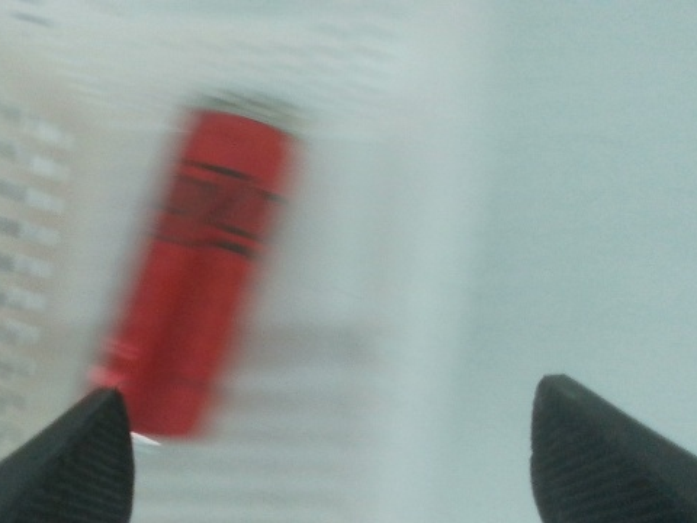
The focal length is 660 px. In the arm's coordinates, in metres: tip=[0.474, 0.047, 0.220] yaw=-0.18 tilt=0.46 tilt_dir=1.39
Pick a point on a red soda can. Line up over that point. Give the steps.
Red soda can: at (202, 269)
Spot straight below the gripper: (325, 355)
Gap right in the picture ≈ -0.050 m
Gap up in the picture ≈ 0.041 m
Picture right, in the arm's axes = (cos(yaw), sin(yaw)) = (cos(-0.18), sin(-0.18)) = (0.984, -0.179)
Picture up, in the arm's axes = (-sin(yaw), cos(yaw)) = (0.179, 0.984)
Move = gap right * picture right + gap up * picture up = -0.050 * (0.984, -0.179) + 0.041 * (0.179, 0.984) = (-0.042, 0.049) m
Target = tip + move = (0.474, 0.047) + (-0.042, 0.049) = (0.432, 0.096) m
Length of the move = sqrt((-0.042)^2 + 0.049^2) = 0.065 m
Lined up to begin with (within 0.02 m)? 0.065 >= 0.02, so no
